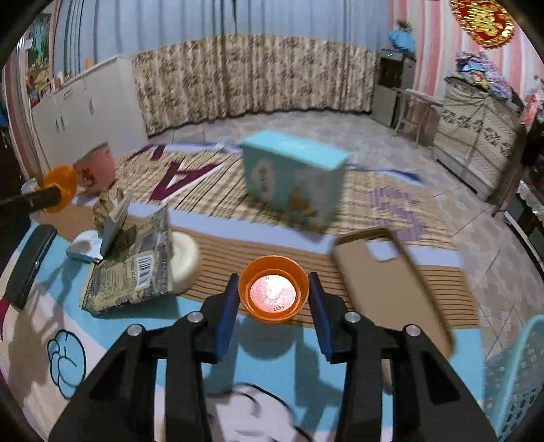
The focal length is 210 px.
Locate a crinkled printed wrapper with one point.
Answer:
[136, 269]

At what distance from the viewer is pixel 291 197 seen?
0.210 meters

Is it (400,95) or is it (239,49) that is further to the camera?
(400,95)

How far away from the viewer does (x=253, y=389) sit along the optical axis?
0.343 ft

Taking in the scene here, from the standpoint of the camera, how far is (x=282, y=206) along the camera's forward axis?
0.226 meters

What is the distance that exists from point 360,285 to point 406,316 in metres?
0.050

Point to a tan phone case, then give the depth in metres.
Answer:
(388, 282), 0.157 metres

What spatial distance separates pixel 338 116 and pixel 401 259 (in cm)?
250.1

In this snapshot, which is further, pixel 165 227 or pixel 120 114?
pixel 120 114

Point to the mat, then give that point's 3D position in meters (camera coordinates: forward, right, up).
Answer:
[238,360], at (0.120, -0.023, -0.094)

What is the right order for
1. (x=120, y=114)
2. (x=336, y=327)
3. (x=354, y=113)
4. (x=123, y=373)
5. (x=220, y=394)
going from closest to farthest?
(x=123, y=373), (x=336, y=327), (x=220, y=394), (x=120, y=114), (x=354, y=113)

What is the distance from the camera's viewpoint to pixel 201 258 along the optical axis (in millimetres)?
175

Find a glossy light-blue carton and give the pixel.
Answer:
[294, 180]

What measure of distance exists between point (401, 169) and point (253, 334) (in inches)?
62.63

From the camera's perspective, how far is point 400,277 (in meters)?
0.159

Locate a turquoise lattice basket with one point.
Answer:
(513,374)

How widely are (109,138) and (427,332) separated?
198.4cm

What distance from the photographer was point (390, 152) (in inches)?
59.64

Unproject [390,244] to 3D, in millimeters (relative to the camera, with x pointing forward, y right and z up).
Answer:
(189, 120, -22)

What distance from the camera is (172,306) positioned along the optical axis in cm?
14.7

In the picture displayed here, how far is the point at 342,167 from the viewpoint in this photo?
0.600 ft

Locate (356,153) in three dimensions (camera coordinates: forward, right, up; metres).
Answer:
(1.444, 0.637, 0.532)

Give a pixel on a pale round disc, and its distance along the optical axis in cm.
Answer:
(185, 260), 16.3 cm
